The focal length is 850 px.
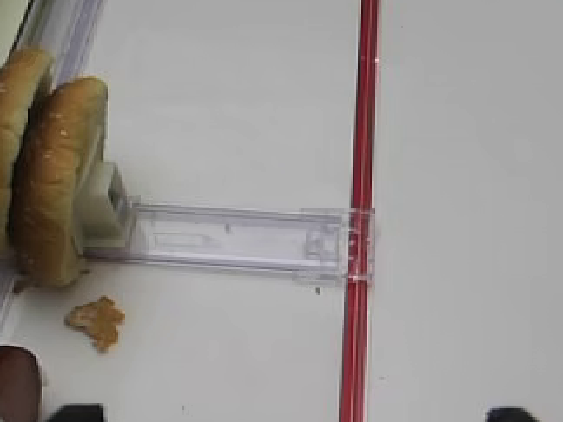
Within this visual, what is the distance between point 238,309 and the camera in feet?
1.250

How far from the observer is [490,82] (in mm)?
465

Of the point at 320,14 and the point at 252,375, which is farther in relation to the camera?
the point at 320,14

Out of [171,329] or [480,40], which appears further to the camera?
[480,40]

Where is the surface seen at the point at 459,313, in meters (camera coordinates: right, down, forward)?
(0.080, 0.046, 0.379)

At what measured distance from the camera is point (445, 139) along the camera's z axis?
44.1 centimetres

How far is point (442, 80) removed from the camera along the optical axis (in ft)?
1.530

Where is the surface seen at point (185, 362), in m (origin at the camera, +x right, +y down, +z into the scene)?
(-0.042, 0.065, 0.366)

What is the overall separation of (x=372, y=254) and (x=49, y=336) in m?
0.151

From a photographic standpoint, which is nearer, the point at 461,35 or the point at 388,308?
the point at 388,308

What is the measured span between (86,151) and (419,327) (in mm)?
162

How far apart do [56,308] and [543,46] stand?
0.301 metres

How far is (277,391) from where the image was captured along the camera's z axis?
0.357 meters

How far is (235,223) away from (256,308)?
0.049 meters

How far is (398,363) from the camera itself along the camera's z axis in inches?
14.35

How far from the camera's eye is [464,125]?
446 millimetres

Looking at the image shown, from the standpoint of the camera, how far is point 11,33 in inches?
19.10

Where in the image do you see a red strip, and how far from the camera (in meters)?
(358, 193), 0.420 meters
